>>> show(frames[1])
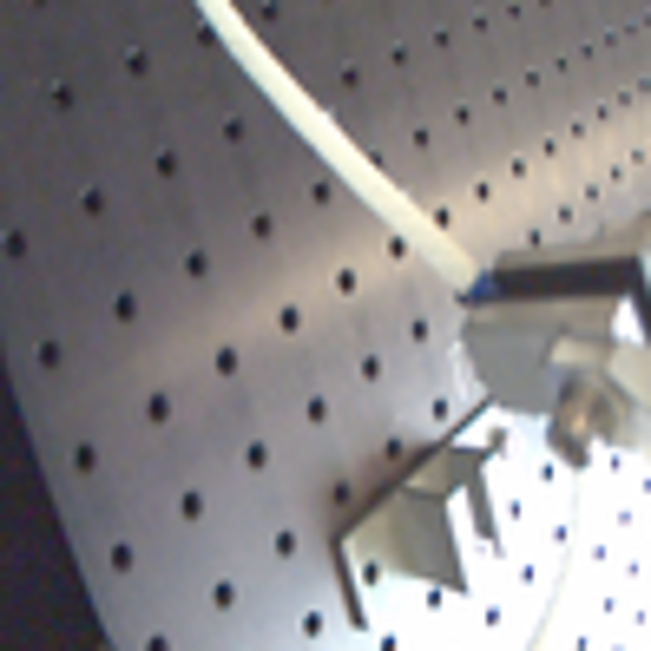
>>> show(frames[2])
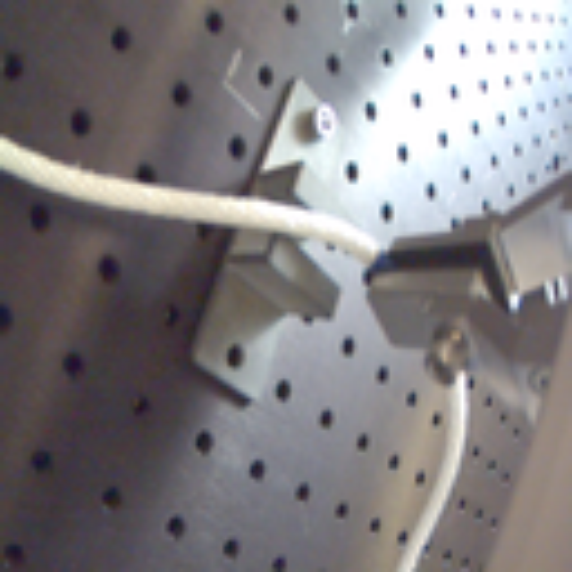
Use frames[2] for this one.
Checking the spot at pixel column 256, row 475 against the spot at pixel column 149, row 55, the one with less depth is the spot at pixel column 149, row 55.
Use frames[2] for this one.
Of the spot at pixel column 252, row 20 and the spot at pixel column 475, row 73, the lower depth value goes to the spot at pixel column 252, row 20.
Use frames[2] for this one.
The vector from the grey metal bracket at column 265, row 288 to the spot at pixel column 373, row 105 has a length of nine centimetres.
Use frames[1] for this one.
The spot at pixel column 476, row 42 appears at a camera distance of twenty-seven centimetres.
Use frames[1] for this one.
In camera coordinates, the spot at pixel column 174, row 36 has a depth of twenty centimetres.
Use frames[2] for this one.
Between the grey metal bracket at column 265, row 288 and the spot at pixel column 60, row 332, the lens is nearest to the spot at pixel column 60, row 332.
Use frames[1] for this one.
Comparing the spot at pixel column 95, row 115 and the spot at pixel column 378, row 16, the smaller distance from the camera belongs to the spot at pixel column 95, row 115.
